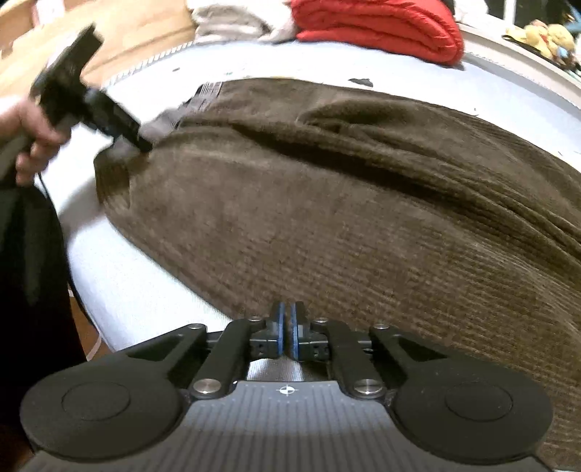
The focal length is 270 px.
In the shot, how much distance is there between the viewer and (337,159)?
0.252m

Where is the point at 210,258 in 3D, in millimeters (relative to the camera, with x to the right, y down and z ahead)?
(-61, 13, 208)

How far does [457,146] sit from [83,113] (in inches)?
16.77

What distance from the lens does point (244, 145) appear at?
0.297m

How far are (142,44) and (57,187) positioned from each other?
922mm

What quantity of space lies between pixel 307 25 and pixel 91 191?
0.880 metres

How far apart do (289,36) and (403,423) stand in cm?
107.8

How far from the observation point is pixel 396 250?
20.2 cm

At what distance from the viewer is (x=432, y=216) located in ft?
0.698

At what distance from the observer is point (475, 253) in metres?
0.189

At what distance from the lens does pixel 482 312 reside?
159 millimetres

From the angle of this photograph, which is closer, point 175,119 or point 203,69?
point 175,119

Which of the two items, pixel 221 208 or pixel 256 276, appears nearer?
pixel 256 276

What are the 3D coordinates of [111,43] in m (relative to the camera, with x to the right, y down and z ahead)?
(-0.721, -0.814, 0.698)

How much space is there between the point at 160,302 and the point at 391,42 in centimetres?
91.0

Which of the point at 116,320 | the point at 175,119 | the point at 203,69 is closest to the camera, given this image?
the point at 116,320

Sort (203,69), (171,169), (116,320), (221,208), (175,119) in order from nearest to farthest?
(116,320)
(221,208)
(171,169)
(175,119)
(203,69)

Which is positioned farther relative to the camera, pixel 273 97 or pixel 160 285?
pixel 273 97

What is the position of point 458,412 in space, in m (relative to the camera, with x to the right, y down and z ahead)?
(0.037, 0.037, 0.041)

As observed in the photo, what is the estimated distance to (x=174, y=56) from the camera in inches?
34.94

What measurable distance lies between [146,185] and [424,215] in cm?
28.4

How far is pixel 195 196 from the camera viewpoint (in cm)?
25.1

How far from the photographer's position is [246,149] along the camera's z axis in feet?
0.961
